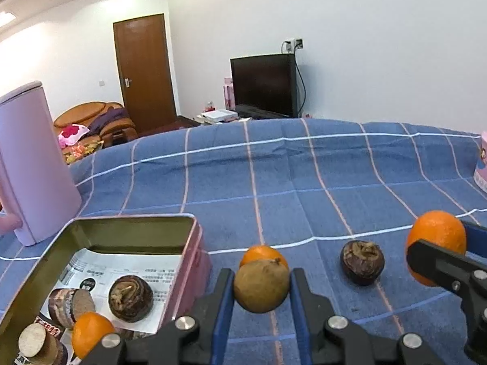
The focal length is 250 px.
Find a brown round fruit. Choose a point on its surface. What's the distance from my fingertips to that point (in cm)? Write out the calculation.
Where the fingertips would meet: at (261, 277), depth ≈ 13.1 cm
Brown round fruit: at (261, 286), depth ≈ 10.4 cm
Ahead = object depth - fingertip depth = 10.4 - 13.1 = -2.7 cm
Right of the fingertips ≈ 0.0 cm
Down from the fingertips ≈ -0.3 cm
Total distance = √(ahead² + right² + down²) = √((-2.7)² + 0.0² + (-0.3)²) = 2.7 cm
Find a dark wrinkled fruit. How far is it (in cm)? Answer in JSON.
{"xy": [362, 262], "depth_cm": 17.8}
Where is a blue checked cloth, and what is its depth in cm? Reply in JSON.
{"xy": [309, 179], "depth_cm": 32.1}
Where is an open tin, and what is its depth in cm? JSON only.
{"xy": [198, 252], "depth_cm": 17.7}
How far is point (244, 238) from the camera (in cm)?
23.7
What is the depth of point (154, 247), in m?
0.218
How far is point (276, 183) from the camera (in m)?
0.314
